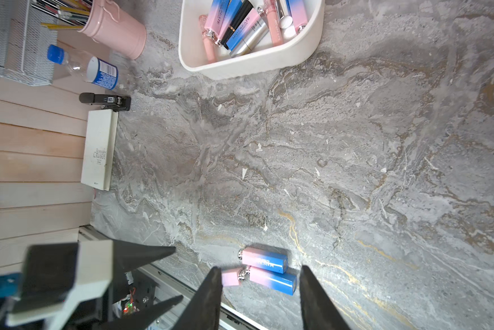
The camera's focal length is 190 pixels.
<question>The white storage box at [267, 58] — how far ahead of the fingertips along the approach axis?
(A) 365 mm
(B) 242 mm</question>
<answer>B</answer>
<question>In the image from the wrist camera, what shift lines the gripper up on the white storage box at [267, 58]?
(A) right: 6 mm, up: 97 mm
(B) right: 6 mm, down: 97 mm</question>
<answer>A</answer>
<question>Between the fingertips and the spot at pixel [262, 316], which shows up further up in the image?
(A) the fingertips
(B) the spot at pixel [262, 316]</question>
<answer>A</answer>
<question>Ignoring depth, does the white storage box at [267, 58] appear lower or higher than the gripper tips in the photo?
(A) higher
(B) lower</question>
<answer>A</answer>
